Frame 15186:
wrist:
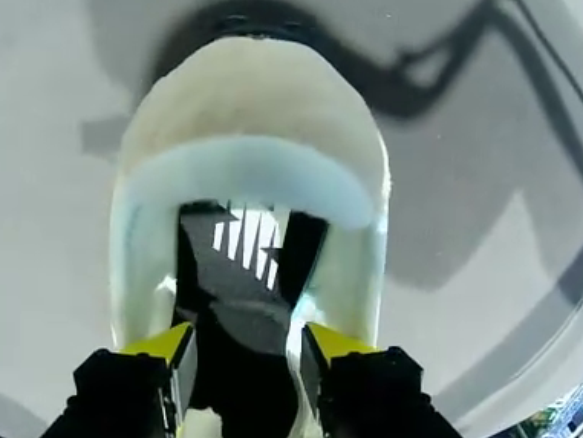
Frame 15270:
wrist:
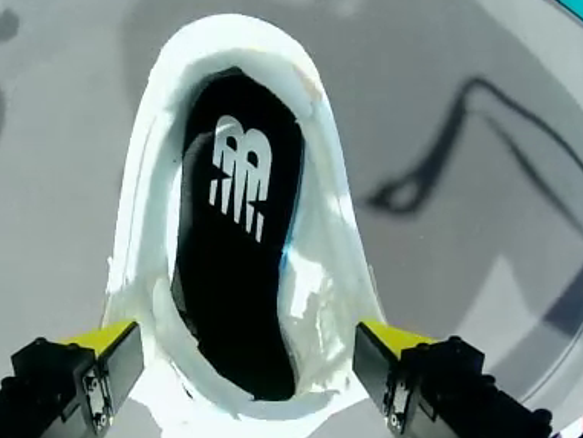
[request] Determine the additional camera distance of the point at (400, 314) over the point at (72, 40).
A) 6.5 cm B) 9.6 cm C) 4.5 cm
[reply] A)
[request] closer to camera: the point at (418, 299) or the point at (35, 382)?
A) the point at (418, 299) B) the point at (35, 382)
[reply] B)
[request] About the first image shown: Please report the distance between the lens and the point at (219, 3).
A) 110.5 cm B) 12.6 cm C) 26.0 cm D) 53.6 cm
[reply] B)
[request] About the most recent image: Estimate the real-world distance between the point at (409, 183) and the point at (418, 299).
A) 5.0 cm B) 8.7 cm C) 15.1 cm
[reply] B)
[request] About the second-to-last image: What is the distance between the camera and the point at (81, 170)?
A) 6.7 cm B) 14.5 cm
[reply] B)
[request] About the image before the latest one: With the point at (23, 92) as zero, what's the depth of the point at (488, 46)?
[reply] 2.9 cm
